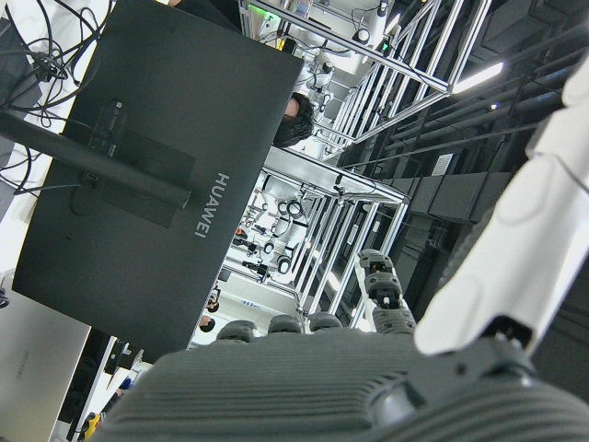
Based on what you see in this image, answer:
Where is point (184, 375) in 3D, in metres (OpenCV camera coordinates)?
(-0.036, 0.049, 0.139)

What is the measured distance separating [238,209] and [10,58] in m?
0.378

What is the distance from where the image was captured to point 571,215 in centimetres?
9.9

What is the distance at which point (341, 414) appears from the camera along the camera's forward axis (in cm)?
12.0

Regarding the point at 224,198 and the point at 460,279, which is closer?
the point at 460,279

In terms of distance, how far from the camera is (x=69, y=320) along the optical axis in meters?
0.846

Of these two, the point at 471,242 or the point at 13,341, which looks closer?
the point at 471,242

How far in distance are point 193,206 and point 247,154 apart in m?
0.118

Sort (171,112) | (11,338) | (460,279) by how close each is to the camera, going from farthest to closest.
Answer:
(11,338), (171,112), (460,279)

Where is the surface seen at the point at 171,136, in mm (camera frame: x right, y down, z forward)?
(-195, -137, 671)

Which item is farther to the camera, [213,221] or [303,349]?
[213,221]

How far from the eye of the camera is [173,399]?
0.128 m

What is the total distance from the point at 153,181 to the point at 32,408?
0.614 metres

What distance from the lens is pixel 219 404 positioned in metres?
0.125

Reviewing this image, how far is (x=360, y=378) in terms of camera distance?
0.447 feet

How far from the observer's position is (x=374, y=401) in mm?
123

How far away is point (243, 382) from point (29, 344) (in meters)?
0.919

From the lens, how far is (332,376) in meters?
0.138

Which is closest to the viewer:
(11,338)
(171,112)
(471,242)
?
(471,242)

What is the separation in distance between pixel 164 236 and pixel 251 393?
22.93 inches

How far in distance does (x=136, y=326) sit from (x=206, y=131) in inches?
13.18

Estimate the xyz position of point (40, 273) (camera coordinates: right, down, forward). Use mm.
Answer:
(-419, 82, 700)

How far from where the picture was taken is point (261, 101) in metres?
0.667
